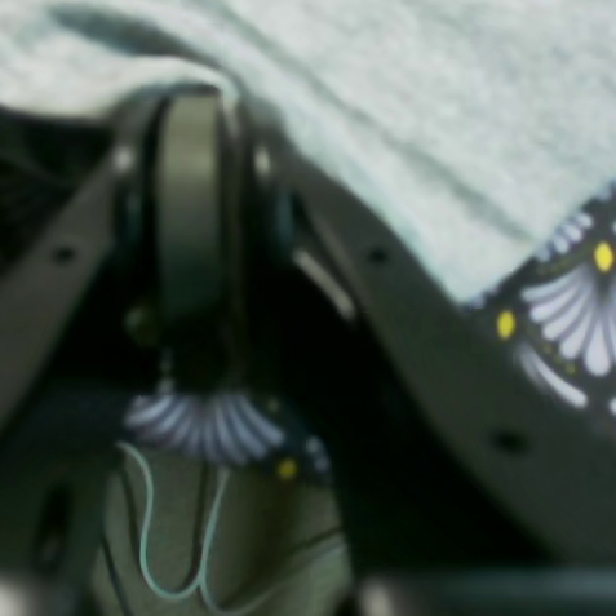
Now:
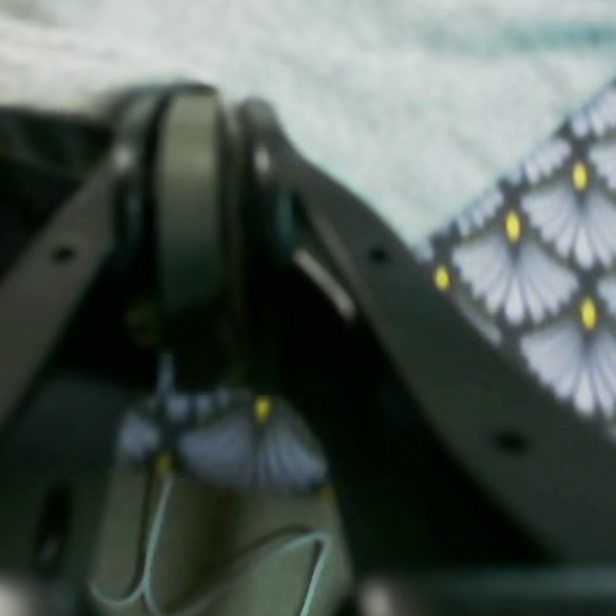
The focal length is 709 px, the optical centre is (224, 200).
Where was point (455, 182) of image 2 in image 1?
[612, 139]
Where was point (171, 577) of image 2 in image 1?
[228, 571]
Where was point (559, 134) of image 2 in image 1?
out of view
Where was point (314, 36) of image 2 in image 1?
out of view
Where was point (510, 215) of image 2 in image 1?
out of view
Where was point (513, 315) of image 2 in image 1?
out of view
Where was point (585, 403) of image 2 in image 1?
out of view
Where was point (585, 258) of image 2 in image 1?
out of view
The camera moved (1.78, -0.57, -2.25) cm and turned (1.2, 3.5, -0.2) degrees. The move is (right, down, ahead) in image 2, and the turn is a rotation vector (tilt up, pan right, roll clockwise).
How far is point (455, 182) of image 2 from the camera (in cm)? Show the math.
Match in image 1: (612, 139)
Lens distortion: small
With the camera's turn undone = (612, 139) rotated by (-1.2, -3.5, 0.2) degrees = (557, 157)
Parallax in x = 557 - 455 = 102 px
Pixels from centre = 557 - 224 = 333 px
Depth = (focal length × move right - pixels from centre × move ahead) / parallax = (709 × 1.78 - 333 × (-2.25)) / 102 = (1262.02 - (-749.25)) / 102 = 2011.27 / 102 = 19.7 cm
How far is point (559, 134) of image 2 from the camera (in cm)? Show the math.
Match in image 1: out of view, so can't triangulate
Estimated depth ≈ 19.9 cm
